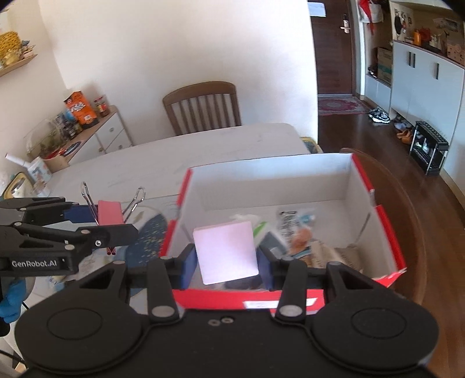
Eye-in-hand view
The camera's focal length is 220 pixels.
Would a gripper starting at the right edge of the image have less or more risk of hitting the red box at (x=378, y=221) than one at the left edge? more
If you removed whichever of the pink binder clip or the pale pink block at (x=225, y=251) is further right in the image, which would remain? the pink binder clip
If I want a cropped picture showing the pale pink block at (x=225, y=251) without the pink binder clip, should I cut from the left or right side? left
Sweeping sideways from the photo's centre, which direction gets you to the red box at (x=378, y=221) before you hit the edge, right or left? right
